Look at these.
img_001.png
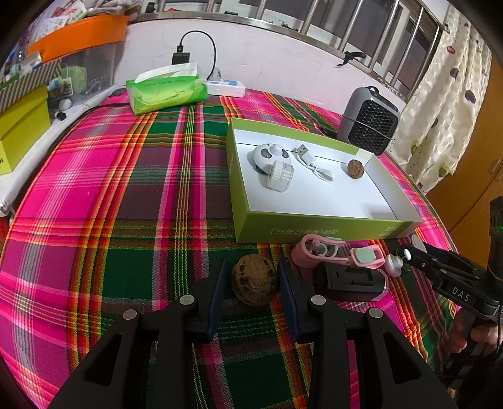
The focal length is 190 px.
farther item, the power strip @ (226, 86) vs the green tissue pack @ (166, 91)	The power strip
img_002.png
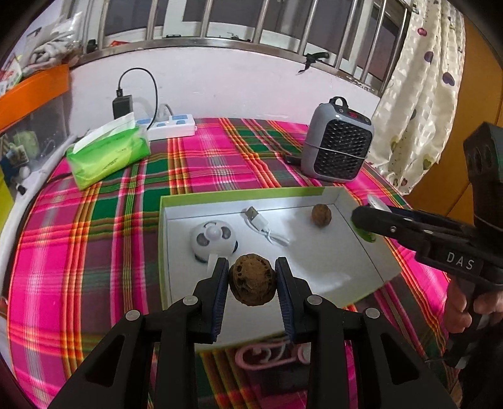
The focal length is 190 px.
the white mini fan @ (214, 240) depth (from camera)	176 millimeters
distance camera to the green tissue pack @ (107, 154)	224 millimeters
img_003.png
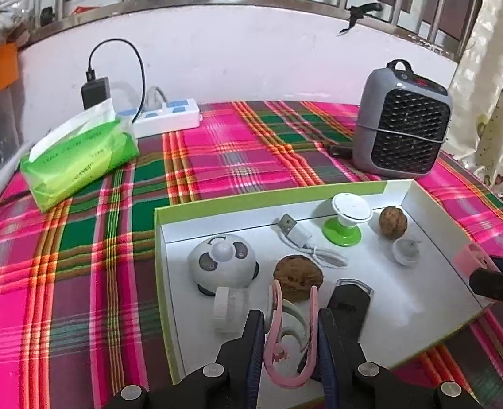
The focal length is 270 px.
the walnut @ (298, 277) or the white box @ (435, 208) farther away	The white box
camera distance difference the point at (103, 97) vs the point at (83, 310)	173 millimeters
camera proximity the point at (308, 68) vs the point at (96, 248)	The point at (96, 248)
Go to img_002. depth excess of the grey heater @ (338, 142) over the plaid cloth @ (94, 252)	109 millimeters
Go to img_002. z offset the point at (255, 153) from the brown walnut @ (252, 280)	239 millimeters
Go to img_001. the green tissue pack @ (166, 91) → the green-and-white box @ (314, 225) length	301 millimeters
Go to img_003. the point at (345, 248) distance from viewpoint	209 millimeters
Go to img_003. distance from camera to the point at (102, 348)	137 millimeters
